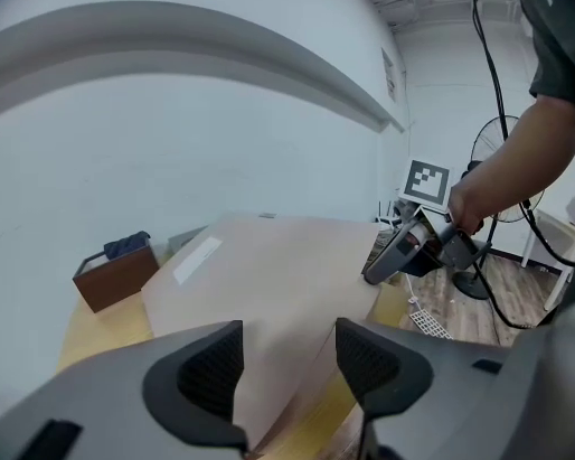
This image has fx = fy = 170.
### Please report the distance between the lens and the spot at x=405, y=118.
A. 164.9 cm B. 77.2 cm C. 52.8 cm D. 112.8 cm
A.

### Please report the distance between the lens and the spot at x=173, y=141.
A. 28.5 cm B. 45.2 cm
B.

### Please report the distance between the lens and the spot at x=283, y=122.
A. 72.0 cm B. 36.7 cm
A.

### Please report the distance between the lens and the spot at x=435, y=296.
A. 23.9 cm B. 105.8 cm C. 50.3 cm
B.

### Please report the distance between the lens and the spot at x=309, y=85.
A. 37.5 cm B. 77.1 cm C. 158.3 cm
B.

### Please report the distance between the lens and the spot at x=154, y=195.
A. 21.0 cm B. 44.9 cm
B.

